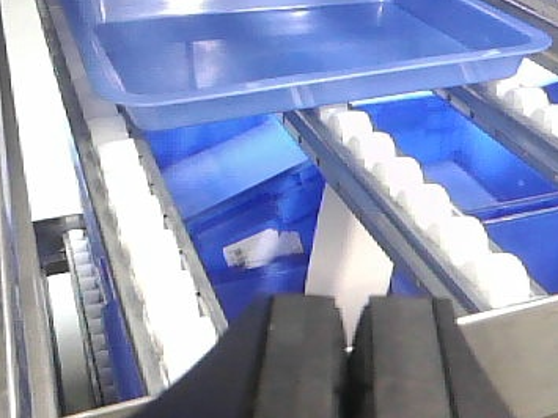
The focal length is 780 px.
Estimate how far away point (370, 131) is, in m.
0.511
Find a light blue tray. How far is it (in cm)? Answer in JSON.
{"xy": [297, 36], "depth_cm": 65.8}
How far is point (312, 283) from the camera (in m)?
0.876
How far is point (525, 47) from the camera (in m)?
0.569
